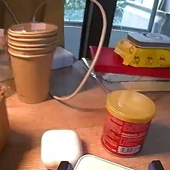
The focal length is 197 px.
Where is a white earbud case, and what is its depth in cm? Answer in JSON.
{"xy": [62, 147], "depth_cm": 20.2}
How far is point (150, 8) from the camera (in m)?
2.035
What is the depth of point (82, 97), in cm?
32.2
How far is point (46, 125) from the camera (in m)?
0.254
